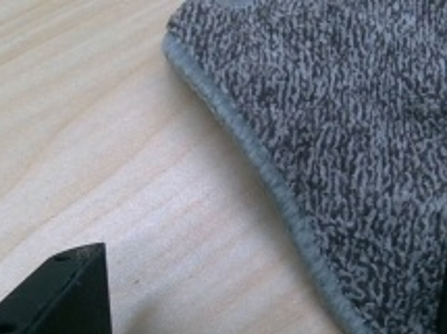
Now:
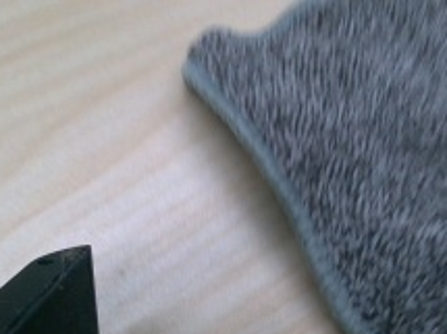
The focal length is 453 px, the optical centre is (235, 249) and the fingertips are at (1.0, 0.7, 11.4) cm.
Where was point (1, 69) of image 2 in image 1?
[3, 68]
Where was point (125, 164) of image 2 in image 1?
[135, 164]
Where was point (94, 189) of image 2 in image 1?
[104, 192]
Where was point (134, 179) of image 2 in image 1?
[144, 179]
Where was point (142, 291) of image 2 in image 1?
[156, 299]
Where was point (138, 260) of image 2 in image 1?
[152, 268]
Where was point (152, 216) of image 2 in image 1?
[166, 218]
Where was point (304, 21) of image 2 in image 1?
out of view
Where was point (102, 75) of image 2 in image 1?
[107, 67]
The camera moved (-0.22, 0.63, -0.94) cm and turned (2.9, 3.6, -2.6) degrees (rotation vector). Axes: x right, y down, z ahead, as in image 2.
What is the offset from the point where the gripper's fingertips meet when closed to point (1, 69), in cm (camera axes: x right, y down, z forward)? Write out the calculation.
In image 1: (3, 68)
Lens distortion: small
With the camera's turn undone = (3, 68) rotated by (-2.9, -3.6, 2.6) degrees = (-21, 77)
Shift in x = -21 - 1 = -22 px
Pixels from centre = -21 - 235 = -256 px
Depth = (focal length * move right - pixels from centre * move ahead) / shift = (453 * (-0.22) - (-256) * (-0.94)) / (-22) = (-99.66 - 240.64) / (-22) = -340.3 / (-22) = 15.5 cm
Right of the camera = (x - centre x) * depth / focal length = (1 - 235) * 15.5 / 453 = -8.0 cm
Down from the camera = (y - centre y) * depth / focal length = (69 - 249) * 15.5 / 453 = -6.2 cm
Offset = (right, down, depth) - fingertips = (-8.0, -6.2, 15.5) - (1.0, 0.7, 11.4) = (-9.0, -6.9, 4.1) cm
Is that point where the fingertips would close? no
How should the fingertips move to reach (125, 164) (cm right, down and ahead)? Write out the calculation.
In image 1: (135, 164)
Lens distortion: small
With the camera's turn undone = (135, 164) rotated by (-2.9, -3.6, 2.6) degrees = (109, 181)
Shift in y = 181 - 164 = 17 px
Pixels from centre = 181 - 249 = -68 px
Depth = (focal length * move down - pixels from centre * move ahead) / shift = (453 * 0.63 - (-68) * (-0.94)) / 17 = (285.39 - 63.92) / 17 = 221.47 / 17 = 13.0 cm
Right of the camera = (x - centre x) * depth / focal length = (125 - 235) * 13.0 / 453 = -3.2 cm
Down from the camera = (y - centre y) * depth / focal length = (164 - 249) * 13.0 / 453 = -2.4 cm
Offset = (right, down, depth) - fingertips = (-3.2, -2.4, 13.0) - (1.0, 0.7, 11.4) = (-4.2, -3.1, 1.6) cm
Is that point where the fingertips would close? no
